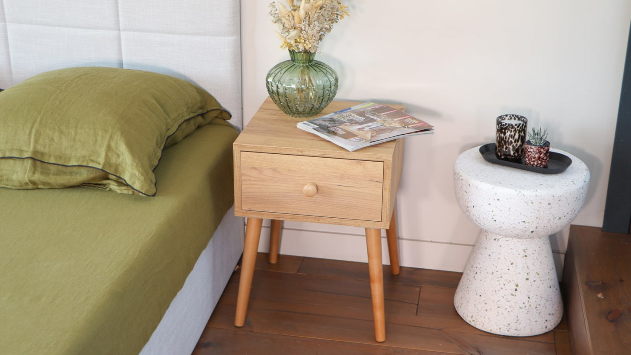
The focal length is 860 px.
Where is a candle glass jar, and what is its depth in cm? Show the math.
Position in the image: (510, 137)
Endpoints: (510, 160), (512, 114)
Span in the image = sqrt((512 - 510)^2 + (160 - 114)^2) = 46 px
Real span ≈ 11.8 cm
Depth = focal length * real span / span in the image = 860 * 11.8 / 46 = 220.6 cm
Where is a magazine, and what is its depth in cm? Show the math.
Position in the image: (365, 125)
Endpoints: (299, 127), (433, 126)
Span in the image = sqrt((433 - 299)^2 + (127 - 126)^2) = 134 px
Real span ≈ 33.8 cm
Depth = focal length * real span / span in the image = 860 * 33.8 / 134 = 216.9 cm
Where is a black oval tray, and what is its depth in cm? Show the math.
Position in the image: (552, 161)
Endpoints: (480, 153), (569, 165)
Span in the image = sqrt((569 - 480)^2 + (165 - 153)^2) = 90 px
Real span ≈ 23.7 cm
Depth = focal length * real span / span in the image = 860 * 23.7 / 90 = 226.5 cm
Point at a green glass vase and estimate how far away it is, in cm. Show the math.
Position in the image: (302, 84)
Endpoints: (265, 83), (337, 86)
Span in the image = sqrt((337 - 265)^2 + (86 - 83)^2) = 72 px
Real span ≈ 18.5 cm
Depth = focal length * real span / span in the image = 860 * 18.5 / 72 = 221.0 cm
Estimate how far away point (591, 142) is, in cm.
237.4
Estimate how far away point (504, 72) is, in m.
2.342
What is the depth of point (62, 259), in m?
1.803
